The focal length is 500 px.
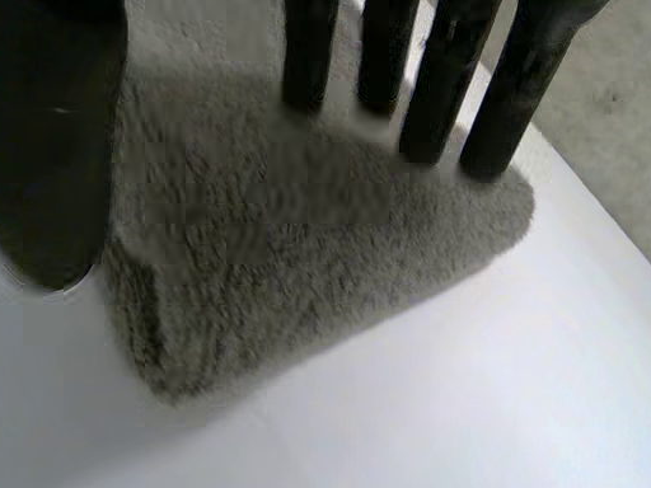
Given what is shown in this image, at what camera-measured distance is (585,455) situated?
0.945 feet

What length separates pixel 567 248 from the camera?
0.43 meters

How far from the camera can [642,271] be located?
524 millimetres

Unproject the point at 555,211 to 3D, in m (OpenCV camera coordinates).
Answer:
(0.209, -0.030, 0.466)

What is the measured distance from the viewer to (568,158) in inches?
23.02

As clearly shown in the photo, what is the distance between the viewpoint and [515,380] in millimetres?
291

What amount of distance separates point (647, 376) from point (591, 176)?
0.27 meters

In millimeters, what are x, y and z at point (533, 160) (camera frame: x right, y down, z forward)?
(208, -84, 510)

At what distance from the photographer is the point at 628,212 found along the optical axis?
0.57 m

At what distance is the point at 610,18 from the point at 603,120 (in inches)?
4.10

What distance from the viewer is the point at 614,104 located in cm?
54.8

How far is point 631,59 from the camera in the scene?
0.53 metres

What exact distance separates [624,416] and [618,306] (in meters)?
0.12
